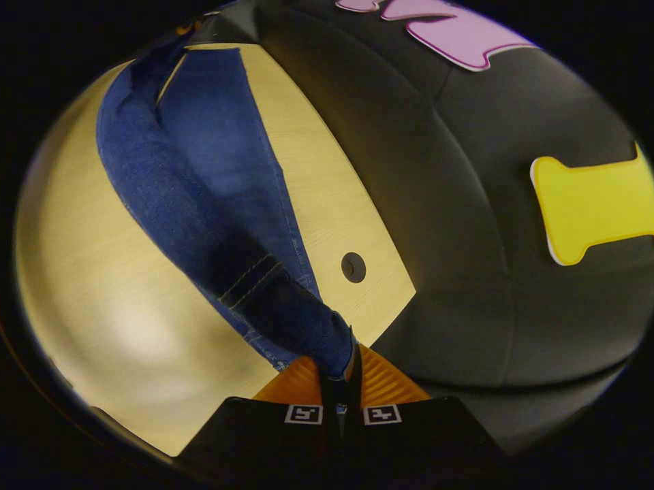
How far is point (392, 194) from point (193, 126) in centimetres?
36.1

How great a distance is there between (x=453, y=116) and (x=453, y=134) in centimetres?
3.0

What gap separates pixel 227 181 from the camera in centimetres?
25.8

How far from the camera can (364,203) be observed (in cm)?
40.6

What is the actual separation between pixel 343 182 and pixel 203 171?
24.6 cm

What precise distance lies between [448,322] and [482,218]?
0.251m

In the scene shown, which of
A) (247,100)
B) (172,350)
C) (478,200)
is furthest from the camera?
(247,100)

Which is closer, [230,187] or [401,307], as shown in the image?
[230,187]

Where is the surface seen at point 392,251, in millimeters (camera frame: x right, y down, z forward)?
(129, 14, 414)

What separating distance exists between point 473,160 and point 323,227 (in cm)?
24.5

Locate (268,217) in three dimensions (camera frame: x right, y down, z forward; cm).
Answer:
(-7.8, -4.1, 27.7)

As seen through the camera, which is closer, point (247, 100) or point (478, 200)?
point (478, 200)

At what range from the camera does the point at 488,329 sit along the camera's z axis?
0.933 ft

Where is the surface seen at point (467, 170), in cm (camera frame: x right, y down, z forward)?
(18.4, -11.4, 22.9)

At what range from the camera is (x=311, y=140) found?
0.378 meters

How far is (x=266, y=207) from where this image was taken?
280 mm

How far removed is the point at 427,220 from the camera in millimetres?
320

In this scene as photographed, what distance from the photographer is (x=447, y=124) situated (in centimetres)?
21.4

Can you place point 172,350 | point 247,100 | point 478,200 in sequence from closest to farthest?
point 172,350, point 478,200, point 247,100

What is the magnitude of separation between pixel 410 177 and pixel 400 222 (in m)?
0.096

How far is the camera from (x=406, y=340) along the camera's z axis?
424mm

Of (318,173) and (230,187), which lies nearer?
(230,187)

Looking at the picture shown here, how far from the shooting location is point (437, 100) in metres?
0.202
